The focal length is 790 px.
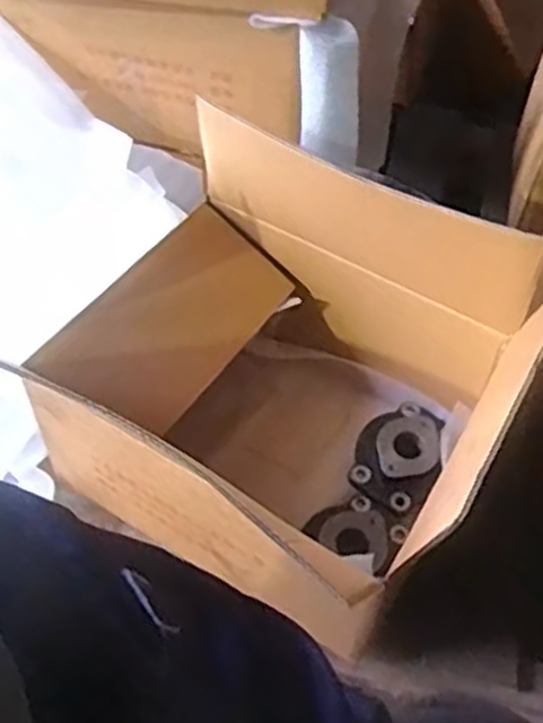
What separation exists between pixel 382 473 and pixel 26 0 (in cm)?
64.3

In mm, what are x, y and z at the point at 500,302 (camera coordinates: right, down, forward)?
(212, -54, 715)

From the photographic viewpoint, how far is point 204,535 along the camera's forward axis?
0.706 meters

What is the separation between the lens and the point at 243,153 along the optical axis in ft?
2.594

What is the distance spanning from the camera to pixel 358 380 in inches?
36.67

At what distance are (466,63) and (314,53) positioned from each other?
687mm

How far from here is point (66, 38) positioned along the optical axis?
876 millimetres

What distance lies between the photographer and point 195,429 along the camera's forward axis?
898 mm

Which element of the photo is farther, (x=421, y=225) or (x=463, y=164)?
(x=463, y=164)

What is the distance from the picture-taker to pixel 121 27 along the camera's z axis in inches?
33.54

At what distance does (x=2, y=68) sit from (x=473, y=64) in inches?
32.32

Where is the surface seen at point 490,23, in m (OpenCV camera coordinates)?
(0.386, -0.594, 1.319)

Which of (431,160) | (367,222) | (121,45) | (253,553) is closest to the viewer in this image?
(253,553)

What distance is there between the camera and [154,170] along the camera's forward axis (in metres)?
0.964

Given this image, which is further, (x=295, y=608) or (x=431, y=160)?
(x=431, y=160)

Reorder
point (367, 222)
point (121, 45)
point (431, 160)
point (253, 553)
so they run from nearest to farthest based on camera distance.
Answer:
point (253, 553), point (367, 222), point (121, 45), point (431, 160)

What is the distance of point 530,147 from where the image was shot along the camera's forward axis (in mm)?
1027

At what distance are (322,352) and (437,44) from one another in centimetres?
70.2

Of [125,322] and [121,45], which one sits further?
[121,45]

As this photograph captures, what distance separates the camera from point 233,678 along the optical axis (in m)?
0.314

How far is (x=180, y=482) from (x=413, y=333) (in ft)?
1.011

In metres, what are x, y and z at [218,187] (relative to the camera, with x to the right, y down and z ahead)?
(-0.056, -0.187, 0.831)

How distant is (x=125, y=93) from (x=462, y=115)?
73.3 cm
